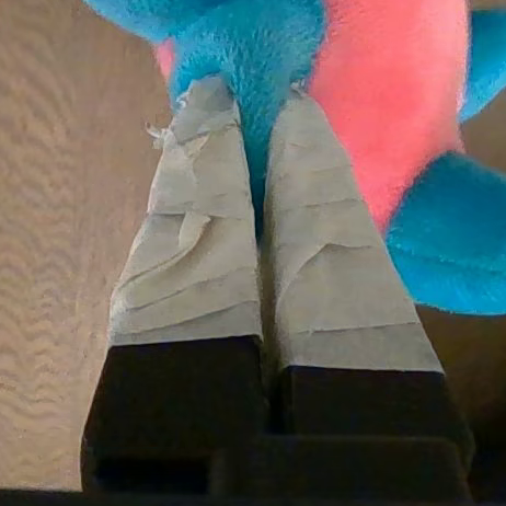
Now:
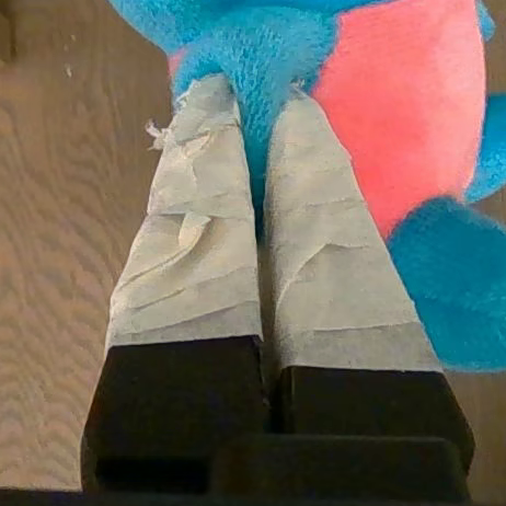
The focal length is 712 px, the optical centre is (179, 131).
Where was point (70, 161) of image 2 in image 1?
[21, 4]
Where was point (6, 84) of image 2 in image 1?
out of view
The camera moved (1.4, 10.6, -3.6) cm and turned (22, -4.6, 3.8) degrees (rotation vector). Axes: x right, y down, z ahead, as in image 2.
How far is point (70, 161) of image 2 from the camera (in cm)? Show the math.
Same point in image 1: (21, 4)
Lens distortion: small
Corrected for the turn = (21, 4) rotated by (-22, 4.6, -3.8) degrees = (81, 290)
Shift in y = 290 - 161 = 129 px
Pixels from centre = 290 - 131 = 159 px
Depth = (focal length × move down - pixels from centre × move ahead) / shift = (712 × 10.6 - 159 × (-3.6)) / 129 = (7547.2 - (-572.4)) / 129 = 8119.6 / 129 = 62.9 cm
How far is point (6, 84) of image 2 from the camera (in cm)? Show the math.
Same point in image 1: out of view, so can't triangulate
Depth ≈ 65.3 cm
